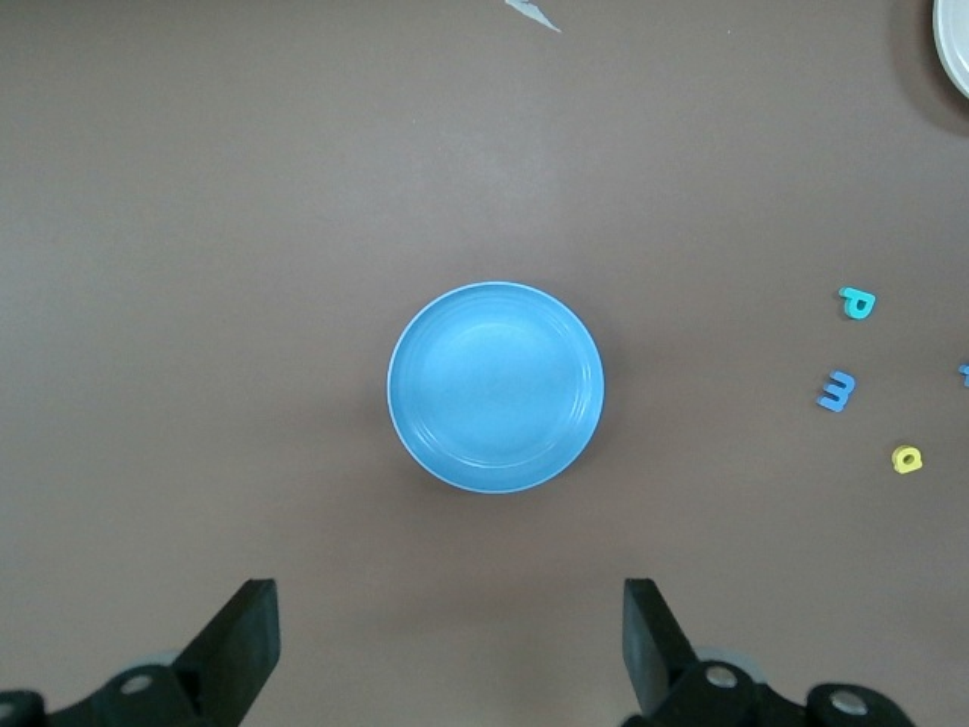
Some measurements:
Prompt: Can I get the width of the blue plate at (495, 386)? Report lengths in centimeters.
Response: about 20 centimeters

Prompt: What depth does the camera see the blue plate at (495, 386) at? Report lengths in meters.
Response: about 0.55 meters

